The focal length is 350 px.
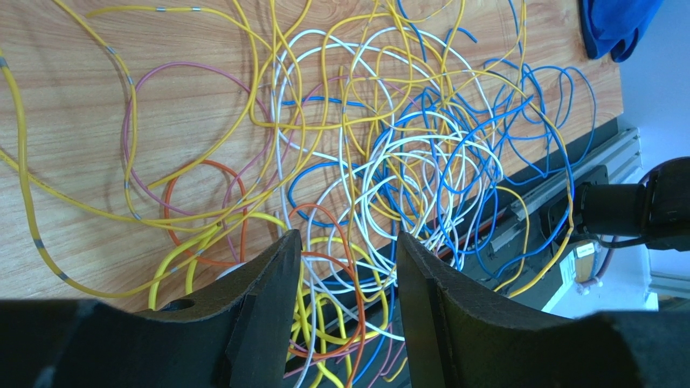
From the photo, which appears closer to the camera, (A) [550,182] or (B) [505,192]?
(B) [505,192]

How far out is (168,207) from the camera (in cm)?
15.4

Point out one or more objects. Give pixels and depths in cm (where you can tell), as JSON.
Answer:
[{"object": "table", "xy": [73, 105], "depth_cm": 14.0}, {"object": "cables", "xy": [405, 161]}]

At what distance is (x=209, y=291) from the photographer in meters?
0.083

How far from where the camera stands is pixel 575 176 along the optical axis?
44.5 cm

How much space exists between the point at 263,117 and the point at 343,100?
52 mm

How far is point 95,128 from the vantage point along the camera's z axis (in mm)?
144

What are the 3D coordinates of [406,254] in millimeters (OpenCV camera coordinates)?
(19, 19, 117)

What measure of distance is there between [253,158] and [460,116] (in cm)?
18.3

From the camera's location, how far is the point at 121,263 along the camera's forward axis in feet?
0.490

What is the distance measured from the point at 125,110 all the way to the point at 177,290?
0.084 meters

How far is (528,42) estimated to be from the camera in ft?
1.222

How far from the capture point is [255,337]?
0.249 ft

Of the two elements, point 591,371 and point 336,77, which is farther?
point 336,77

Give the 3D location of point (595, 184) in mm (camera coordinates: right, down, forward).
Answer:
(305, -17, 430)

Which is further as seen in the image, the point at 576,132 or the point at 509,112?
the point at 576,132

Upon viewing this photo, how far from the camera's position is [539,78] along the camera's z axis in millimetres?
390

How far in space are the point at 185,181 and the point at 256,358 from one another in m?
0.113
